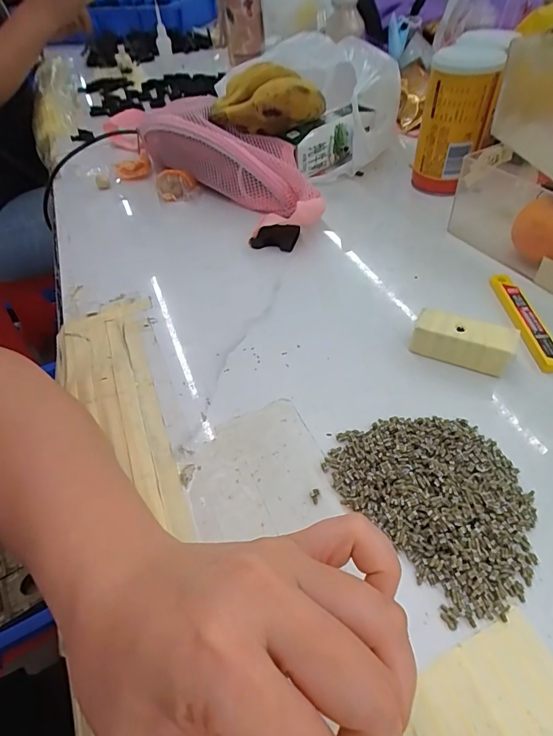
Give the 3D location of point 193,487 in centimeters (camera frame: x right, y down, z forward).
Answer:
(-5.0, 7.2, 24.8)

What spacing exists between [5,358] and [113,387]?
0.069 metres

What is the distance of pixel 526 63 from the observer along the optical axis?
34.2 centimetres

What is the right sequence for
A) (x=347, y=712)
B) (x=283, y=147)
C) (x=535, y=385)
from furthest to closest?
1. (x=283, y=147)
2. (x=535, y=385)
3. (x=347, y=712)

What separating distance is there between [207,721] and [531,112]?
0.481 meters

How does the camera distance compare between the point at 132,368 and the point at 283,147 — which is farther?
the point at 283,147

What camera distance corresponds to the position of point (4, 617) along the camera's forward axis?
449 mm

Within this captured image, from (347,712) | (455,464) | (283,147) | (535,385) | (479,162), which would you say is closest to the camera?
(347,712)

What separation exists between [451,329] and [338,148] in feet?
1.057

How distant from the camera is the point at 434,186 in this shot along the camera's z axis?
1.492ft

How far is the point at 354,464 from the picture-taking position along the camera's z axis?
24.4cm

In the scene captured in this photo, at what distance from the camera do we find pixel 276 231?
1.306 ft

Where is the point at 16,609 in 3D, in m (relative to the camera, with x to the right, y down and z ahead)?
(-0.286, 0.266, 0.455)

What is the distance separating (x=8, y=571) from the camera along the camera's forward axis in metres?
0.482

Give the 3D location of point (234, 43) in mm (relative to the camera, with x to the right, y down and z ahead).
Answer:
(-85, -650, 824)

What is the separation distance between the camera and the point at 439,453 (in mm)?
246

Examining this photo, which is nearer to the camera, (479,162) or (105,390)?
(105,390)

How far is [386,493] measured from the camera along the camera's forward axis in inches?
9.05

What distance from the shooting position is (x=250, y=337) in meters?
0.328

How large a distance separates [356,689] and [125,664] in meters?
0.066

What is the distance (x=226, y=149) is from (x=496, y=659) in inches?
17.73

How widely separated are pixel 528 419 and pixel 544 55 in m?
0.306

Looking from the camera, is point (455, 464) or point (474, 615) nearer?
point (474, 615)
